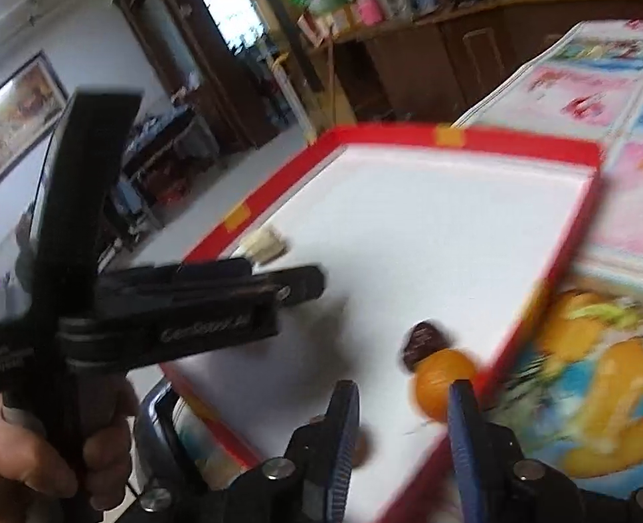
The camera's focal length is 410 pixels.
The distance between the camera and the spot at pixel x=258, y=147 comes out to 12.3 ft.
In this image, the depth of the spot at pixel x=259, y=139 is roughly 12.3 ft.
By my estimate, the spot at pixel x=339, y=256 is 0.9 ft from the camera.
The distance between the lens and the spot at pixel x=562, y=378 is 0.5 ft.
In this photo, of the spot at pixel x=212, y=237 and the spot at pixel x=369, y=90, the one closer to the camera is the spot at pixel x=212, y=237.
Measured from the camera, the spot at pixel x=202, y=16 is 10.1 ft away.
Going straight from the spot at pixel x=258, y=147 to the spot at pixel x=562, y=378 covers 12.6 ft.
